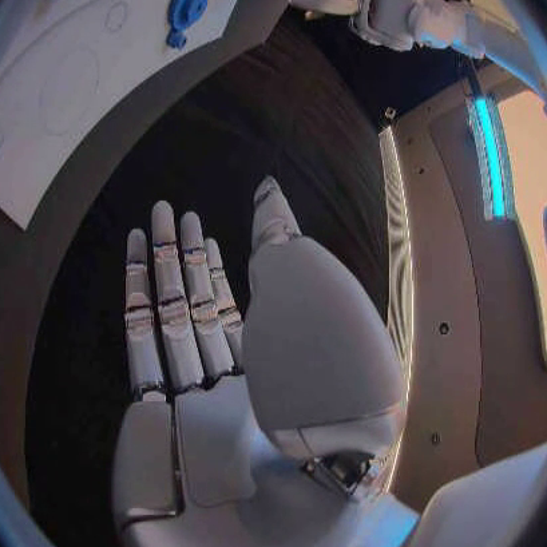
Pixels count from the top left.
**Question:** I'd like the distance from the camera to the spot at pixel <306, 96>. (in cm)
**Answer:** 118.0 cm

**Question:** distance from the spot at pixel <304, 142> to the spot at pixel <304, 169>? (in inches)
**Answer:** 7.3 in

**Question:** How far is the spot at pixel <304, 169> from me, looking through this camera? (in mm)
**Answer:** 1035 mm

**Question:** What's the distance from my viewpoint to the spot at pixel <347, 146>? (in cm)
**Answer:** 144.0 cm

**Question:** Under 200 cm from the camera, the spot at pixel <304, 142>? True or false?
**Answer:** true

